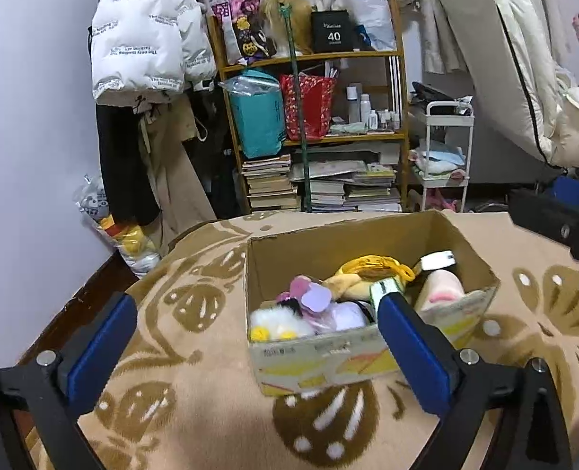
Q1. Figure out whether pixel (9,209) or pixel (371,246) is nearer the camera.
1. pixel (9,209)
2. pixel (371,246)
A1. 2

Q2. What's the camera depth reading for the cardboard box at (323,357)?
1. 0.11 metres
2. 0.23 metres
A2. 2

Q3. What is the distance between the camera and pixel (476,85)?
1. 0.22 metres
2. 0.90 metres
3. 0.45 metres
A3. 2

Q4. what is distance between pixel (371,246) and the white fluffy toy at (278,324)
1. 0.18 metres
2. 0.37 metres
3. 0.09 metres
A4. 1

